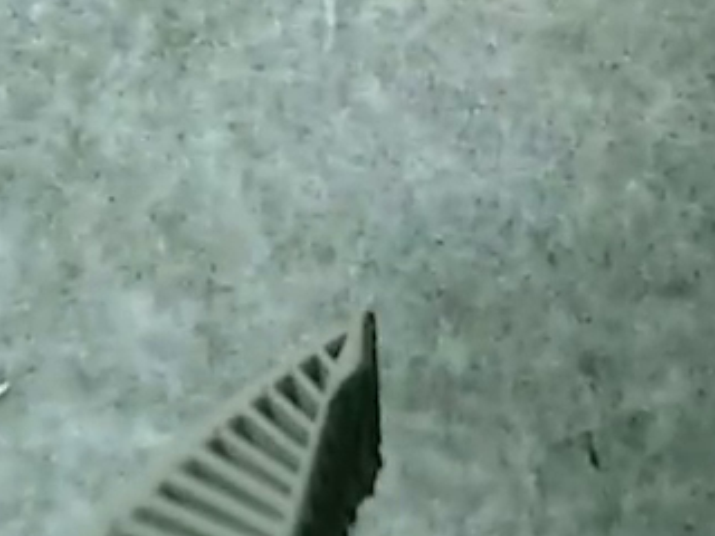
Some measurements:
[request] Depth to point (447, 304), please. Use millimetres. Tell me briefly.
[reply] In this image, the depth of point (447, 304) is roughly 134 millimetres.
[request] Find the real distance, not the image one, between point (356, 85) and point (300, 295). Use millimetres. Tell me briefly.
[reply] A straight line from point (356, 85) to point (300, 295) would be 28 millimetres long.
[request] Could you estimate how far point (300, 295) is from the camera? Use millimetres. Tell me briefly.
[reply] The z-distance from the camera to point (300, 295) is 134 millimetres.
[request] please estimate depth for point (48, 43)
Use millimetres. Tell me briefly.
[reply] The z-distance from the camera to point (48, 43) is 131 millimetres.
